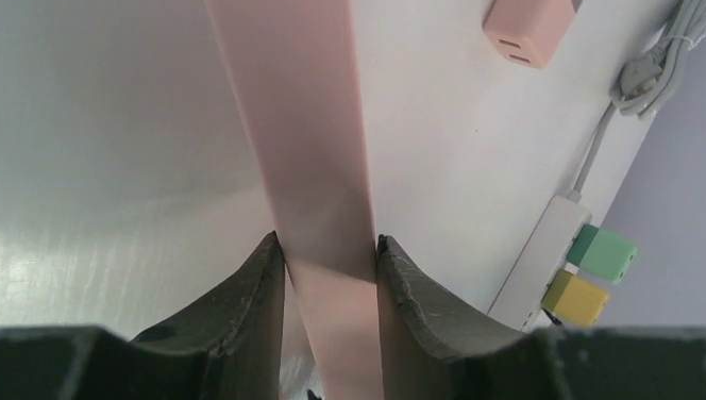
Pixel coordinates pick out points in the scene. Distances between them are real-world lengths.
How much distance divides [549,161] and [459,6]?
219 millimetres

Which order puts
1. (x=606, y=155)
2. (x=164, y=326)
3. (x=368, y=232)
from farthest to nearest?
(x=606, y=155), (x=368, y=232), (x=164, y=326)

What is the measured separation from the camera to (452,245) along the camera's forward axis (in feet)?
1.030

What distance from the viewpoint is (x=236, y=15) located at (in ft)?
0.286

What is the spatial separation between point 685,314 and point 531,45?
0.618m

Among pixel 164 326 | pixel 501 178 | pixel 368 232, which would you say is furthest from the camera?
pixel 501 178

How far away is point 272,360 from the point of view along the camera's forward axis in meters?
0.115

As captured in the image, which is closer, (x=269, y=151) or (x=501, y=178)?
(x=269, y=151)

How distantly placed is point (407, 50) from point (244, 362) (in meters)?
0.151

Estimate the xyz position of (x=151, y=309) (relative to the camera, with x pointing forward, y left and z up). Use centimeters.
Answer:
(15.3, 6.9, -3.7)

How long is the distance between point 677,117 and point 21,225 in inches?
30.22

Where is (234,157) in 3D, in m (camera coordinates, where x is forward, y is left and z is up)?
(0.151, 0.040, 0.014)

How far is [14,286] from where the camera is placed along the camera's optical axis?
0.384 ft

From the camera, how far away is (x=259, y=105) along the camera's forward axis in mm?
99

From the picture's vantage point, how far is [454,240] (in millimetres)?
312

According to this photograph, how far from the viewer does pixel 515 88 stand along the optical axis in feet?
0.924

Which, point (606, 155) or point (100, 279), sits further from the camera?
point (606, 155)

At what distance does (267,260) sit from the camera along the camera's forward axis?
0.117 metres

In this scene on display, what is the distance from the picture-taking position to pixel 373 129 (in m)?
0.199

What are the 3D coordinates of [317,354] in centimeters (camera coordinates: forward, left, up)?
(15.8, 1.2, -5.3)

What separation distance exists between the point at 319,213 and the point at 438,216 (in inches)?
6.77

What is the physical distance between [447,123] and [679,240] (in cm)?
58.7

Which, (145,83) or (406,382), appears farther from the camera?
(145,83)
